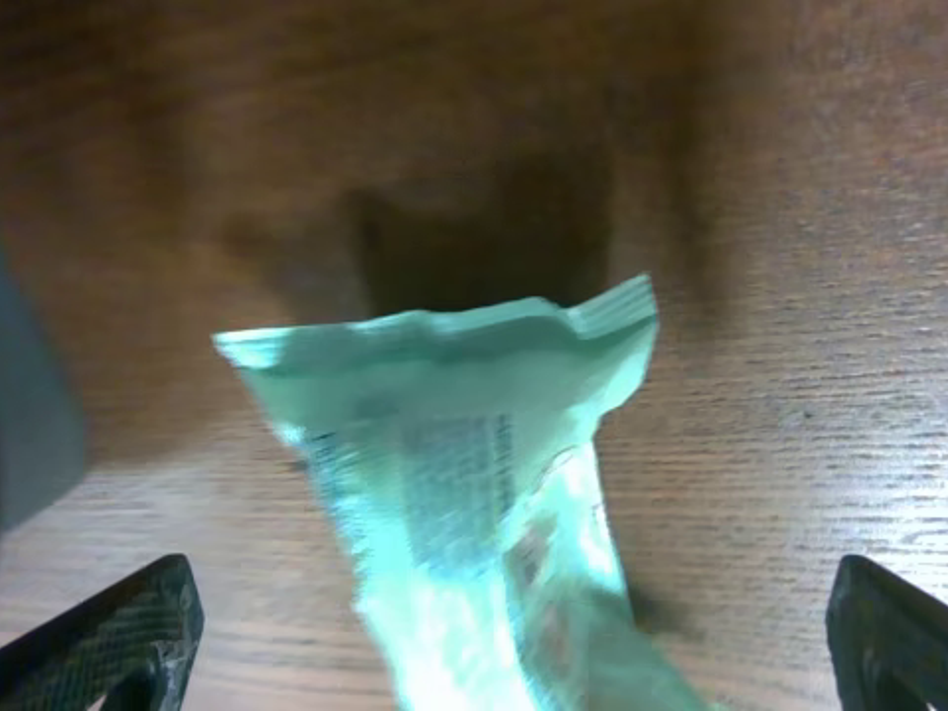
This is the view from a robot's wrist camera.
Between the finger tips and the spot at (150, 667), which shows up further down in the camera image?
the spot at (150, 667)
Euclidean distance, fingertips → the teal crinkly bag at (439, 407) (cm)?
3.1
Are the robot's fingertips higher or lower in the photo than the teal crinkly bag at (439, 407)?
lower
